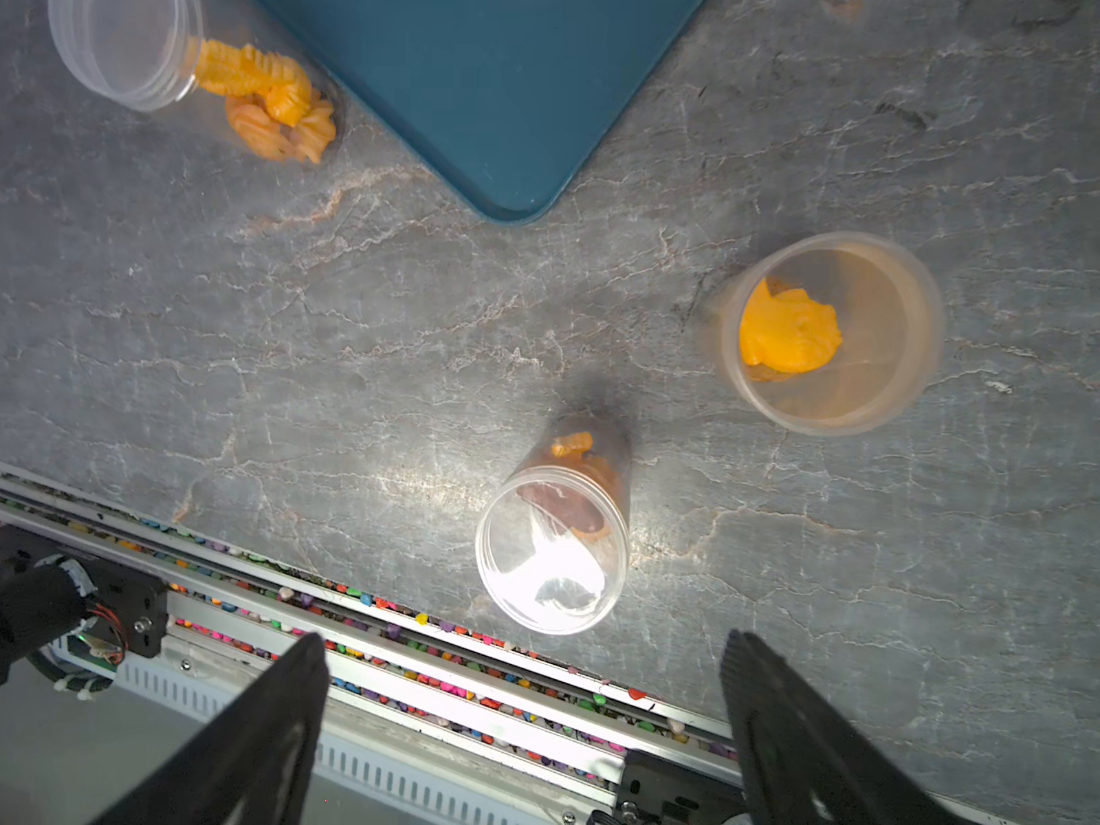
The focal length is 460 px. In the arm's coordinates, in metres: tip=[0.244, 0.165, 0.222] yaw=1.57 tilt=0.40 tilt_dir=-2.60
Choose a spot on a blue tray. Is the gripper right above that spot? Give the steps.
Blue tray: pixel (504, 84)
Spot straight below the gripper: (578, 501)
Gap right in the picture ~ -0.061 m
Gap up in the picture ~ 0.206 m
Picture right, in the arm's axes = (cos(yaw), sin(yaw)) = (cos(1.57), sin(1.57)) = (0.001, 1.000)
Picture up, in the arm's axes = (-sin(yaw), cos(yaw)) = (-1.000, 0.001)
Move = gap right * picture right + gap up * picture up = -0.061 * (0.001, 1.000) + 0.206 * (-1.000, 0.001) = (-0.206, -0.061) m
Target = tip + move = (0.244, 0.165) + (-0.206, -0.061) = (0.038, 0.104) m
Length of the move = sqrt((-0.206)**2 + (-0.061)**2) = 0.215 m
Lined up (within 0.02 m)? 0.215 >= 0.02, so no
